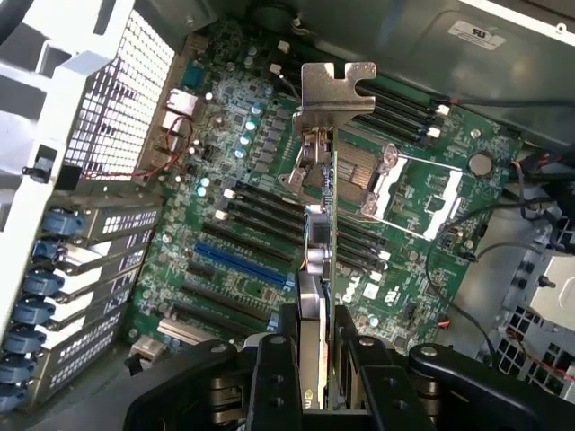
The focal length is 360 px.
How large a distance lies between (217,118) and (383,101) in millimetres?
148

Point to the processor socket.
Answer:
(356,169)

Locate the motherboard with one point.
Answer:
(225, 162)

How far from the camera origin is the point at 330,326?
0.14 meters

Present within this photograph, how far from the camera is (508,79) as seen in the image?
0.785ft

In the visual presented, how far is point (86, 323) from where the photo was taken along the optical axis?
270 mm

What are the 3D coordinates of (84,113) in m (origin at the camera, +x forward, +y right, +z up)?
(0.199, -0.115, 0.060)

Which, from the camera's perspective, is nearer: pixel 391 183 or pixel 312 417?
pixel 312 417

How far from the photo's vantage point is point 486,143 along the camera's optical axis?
314 mm

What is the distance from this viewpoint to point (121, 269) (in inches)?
11.74

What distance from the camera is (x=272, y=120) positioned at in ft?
1.05

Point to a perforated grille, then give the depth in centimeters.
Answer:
(121, 85), 22.8 centimeters

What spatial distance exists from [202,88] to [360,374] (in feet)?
0.97

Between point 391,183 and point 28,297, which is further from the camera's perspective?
point 391,183

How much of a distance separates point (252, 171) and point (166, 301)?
150mm

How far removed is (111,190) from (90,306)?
9.0 cm

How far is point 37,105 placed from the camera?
34.3 cm

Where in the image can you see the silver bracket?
[334, 90]

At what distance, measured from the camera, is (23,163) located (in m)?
0.35

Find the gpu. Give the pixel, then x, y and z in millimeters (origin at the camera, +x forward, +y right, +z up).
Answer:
(330,233), at (149, 18, -6)

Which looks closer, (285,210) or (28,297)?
(28,297)

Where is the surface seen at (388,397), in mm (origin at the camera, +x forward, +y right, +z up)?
(78, 23, -39)
